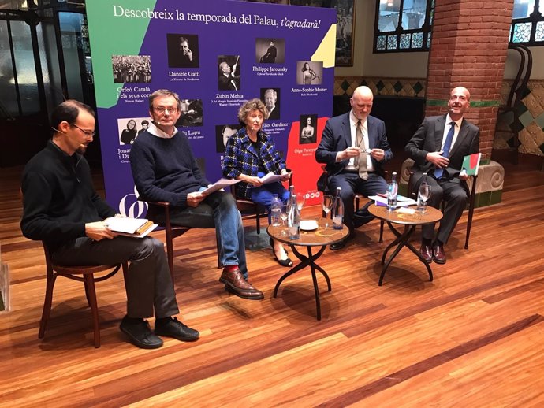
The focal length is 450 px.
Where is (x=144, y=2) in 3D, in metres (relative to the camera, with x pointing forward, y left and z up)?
(3.70, 1.05, 1.66)

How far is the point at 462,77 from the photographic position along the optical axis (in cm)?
486

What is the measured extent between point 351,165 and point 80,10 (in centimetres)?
502

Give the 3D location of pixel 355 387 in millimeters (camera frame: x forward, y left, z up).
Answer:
(2219, -415, -906)

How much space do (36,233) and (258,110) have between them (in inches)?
75.8

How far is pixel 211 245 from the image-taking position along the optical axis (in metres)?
4.05

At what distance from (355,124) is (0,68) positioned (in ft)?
20.4

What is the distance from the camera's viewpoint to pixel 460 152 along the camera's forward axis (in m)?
3.88

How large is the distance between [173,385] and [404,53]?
28.0 feet

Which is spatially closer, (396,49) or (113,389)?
(113,389)

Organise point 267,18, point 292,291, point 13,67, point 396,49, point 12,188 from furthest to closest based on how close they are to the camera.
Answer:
point 396,49
point 13,67
point 12,188
point 267,18
point 292,291

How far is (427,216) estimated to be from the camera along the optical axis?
316 centimetres

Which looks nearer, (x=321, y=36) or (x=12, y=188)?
(x=321, y=36)

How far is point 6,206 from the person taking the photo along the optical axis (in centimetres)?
525

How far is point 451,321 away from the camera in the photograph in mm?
2805

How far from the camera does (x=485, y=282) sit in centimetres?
334

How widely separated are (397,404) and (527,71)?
680 cm

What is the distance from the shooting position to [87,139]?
238cm

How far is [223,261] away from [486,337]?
66.4 inches

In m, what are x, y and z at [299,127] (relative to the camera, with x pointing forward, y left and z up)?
(4.77, -0.29, 0.81)

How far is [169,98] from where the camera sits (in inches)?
117

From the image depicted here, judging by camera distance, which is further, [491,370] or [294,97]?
[294,97]

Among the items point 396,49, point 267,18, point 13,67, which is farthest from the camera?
point 396,49
